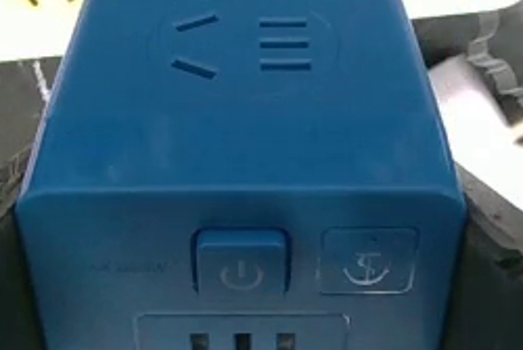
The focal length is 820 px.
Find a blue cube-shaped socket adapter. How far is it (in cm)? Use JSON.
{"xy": [243, 200], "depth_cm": 10.5}
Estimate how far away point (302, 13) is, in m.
0.136
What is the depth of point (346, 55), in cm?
12.7
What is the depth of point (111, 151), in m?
0.110
